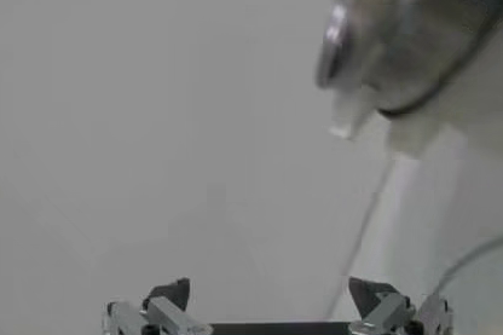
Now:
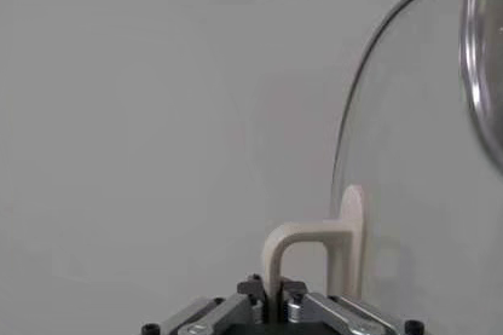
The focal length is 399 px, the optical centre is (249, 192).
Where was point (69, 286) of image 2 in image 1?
out of view
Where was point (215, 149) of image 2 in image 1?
[138, 72]
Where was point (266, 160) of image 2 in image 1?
[177, 94]
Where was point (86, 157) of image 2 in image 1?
[18, 41]
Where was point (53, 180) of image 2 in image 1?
out of view
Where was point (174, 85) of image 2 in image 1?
[119, 6]
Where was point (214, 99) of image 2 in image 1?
[149, 30]
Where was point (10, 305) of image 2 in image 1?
out of view
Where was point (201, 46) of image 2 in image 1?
out of view
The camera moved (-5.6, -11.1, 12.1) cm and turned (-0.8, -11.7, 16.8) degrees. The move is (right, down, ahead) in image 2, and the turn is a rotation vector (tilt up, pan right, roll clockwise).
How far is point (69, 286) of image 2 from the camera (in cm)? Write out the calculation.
Same point in image 1: out of view, so can't triangulate
Depth by eye: about 68.2 cm
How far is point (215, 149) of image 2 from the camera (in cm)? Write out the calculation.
Same point in image 1: (138, 72)
Lens distortion: small
Without the rotation = (138, 72) rotated by (0.8, 11.7, -16.8) degrees = (192, 95)
Parallax in y = 95 - 149 = -54 px
Pixels from centre = 95 - 192 = -97 px
Depth = (focal length * move down - pixels from centre * move ahead) / parallax = (399 * (-11.1) - (-97) * 12.1) / (-54) = (-4428.9 - (-1173.7)) / (-54) = -3255.2 / (-54) = 60.3 cm
